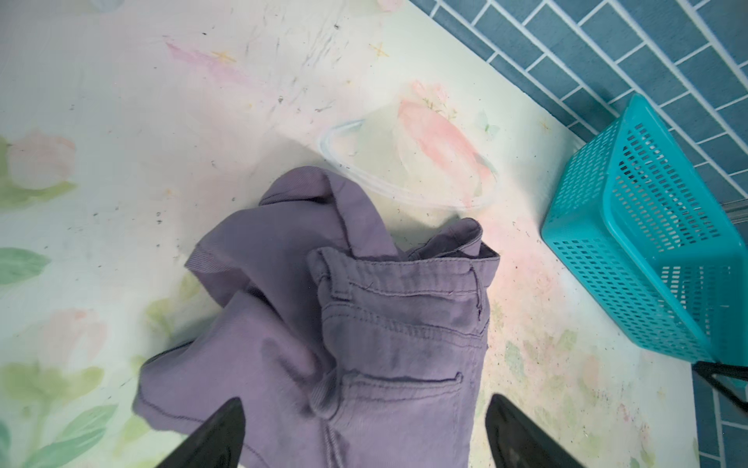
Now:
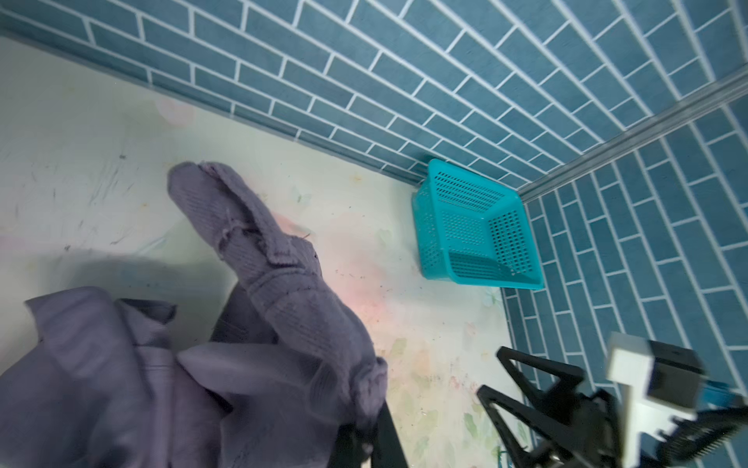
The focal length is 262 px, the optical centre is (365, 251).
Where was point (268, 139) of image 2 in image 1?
[464, 51]
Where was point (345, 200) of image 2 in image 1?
[530, 146]
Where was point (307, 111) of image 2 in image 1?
[523, 21]
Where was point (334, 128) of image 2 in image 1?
[543, 52]
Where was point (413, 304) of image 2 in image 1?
[588, 297]
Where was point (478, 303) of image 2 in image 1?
hidden
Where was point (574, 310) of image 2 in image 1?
out of view
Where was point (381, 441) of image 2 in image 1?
on the gripper
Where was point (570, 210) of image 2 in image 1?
out of view
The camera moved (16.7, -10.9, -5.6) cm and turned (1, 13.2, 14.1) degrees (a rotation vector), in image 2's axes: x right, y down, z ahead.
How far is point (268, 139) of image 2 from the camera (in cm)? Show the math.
Match in image 1: (464, 51)
Lens distortion: small, but non-square pixels can throw off triangulation
Estimated depth ≈ 49.4 cm
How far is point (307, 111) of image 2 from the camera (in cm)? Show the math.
Match in image 1: (523, 21)
Lens distortion: small, but non-square pixels can throw off triangulation
Estimated depth ≈ 49.3 cm
